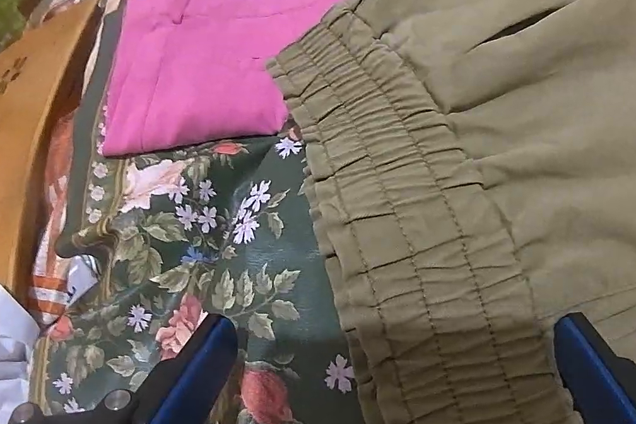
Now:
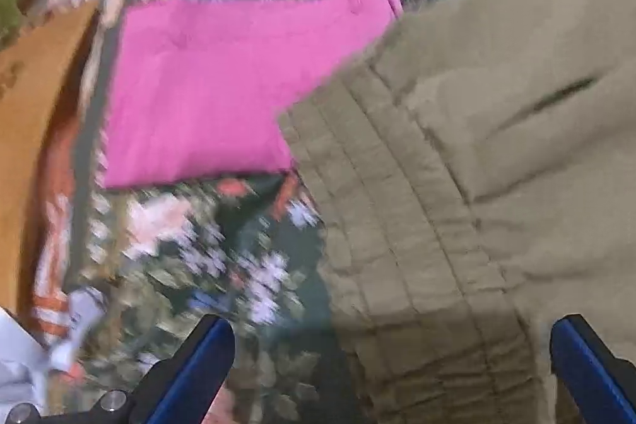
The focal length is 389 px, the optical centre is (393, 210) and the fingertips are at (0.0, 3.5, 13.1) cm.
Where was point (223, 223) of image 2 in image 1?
[215, 179]
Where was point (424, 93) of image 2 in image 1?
[404, 31]
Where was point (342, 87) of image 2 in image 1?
[325, 29]
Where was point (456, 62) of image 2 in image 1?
[434, 3]
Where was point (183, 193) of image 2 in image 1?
[180, 157]
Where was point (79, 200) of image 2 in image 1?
[78, 168]
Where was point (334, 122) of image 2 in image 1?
[317, 57]
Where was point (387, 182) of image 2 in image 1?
[365, 100]
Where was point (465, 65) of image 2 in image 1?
[443, 6]
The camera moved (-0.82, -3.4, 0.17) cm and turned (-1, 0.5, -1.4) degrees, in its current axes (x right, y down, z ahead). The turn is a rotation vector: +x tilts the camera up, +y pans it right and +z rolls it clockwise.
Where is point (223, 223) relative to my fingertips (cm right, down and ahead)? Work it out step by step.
Match in image 1: (215, 179)
Lens distortion: large, but it mostly cancels out here
Corrected for the turn = (215, 179) rotated by (1, -0.5, 1.4) degrees = (211, 168)
Parallax in y = 168 - 223 = -55 px
Pixels from centre = 168 - 210 = -42 px
Depth = (focal length * move down - pixels from centre * move ahead) / parallax = (389 * (-3.4) - (-42) * 0.17) / (-55) = (-1322.6 - (-7.14)) / (-55) = -1315.46 / (-55) = 23.9 cm
Right of the camera ≈ -11.2 cm
Down from the camera ≈ 0.9 cm
From the fingertips = (right, down, depth) - fingertips = (-11.2, 0.9, 23.9) - (0.0, 3.5, 13.1) = (-11.2, -2.6, 10.8) cm
Would the fingertips close on that exact spot? no
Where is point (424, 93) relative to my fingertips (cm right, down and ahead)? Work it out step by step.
Match in image 1: (404, 31)
Lens distortion: too large to triangulate
Estimated depth ≈ 15.0 cm
Right of the camera = (x - centre x) * depth / focal length = (424 - 393) * 15.0 / 389 = 1.2 cm
Down from the camera = (y - centre y) * depth / focal length = (93 - 210) * 15.0 / 389 = -4.5 cm
From the fingertips = (right, down, depth) - fingertips = (1.2, -4.5, 15.0) - (0.0, 3.5, 13.1) = (1.2, -8.0, 1.9) cm
Would the fingertips close on that exact spot? no
